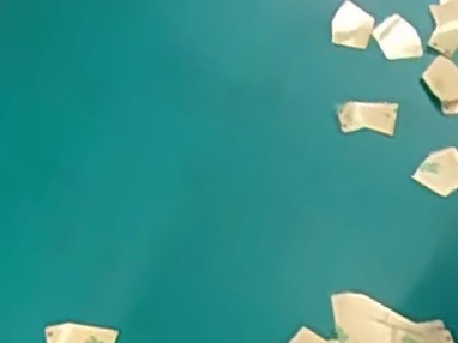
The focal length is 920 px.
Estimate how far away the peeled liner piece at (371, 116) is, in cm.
31.5
